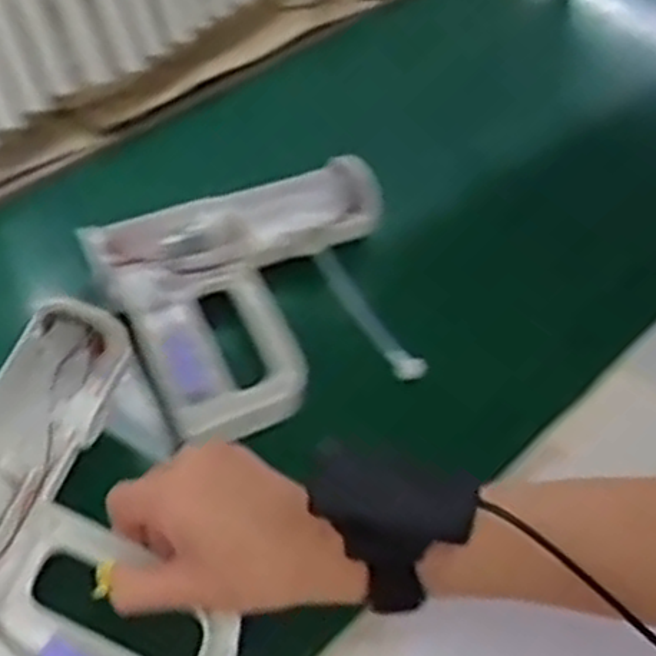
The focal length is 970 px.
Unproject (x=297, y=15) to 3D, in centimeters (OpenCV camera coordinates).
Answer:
(-3.0, -30.2, 92.6)

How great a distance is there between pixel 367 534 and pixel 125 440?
16.7cm

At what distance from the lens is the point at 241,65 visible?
34.80 inches

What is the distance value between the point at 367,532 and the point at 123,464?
0.166 metres

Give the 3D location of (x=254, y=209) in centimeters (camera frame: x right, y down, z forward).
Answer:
(-5.4, -8.6, 69.7)

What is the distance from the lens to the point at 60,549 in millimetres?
489

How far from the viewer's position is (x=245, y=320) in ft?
2.111

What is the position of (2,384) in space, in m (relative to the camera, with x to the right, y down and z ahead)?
(-0.180, 0.031, 0.524)

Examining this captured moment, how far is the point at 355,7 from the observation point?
938 mm

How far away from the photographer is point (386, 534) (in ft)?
1.388

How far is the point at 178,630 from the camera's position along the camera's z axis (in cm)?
46.6

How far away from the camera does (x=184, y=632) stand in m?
0.467

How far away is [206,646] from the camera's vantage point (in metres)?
0.465

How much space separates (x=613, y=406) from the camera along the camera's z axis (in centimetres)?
61.0
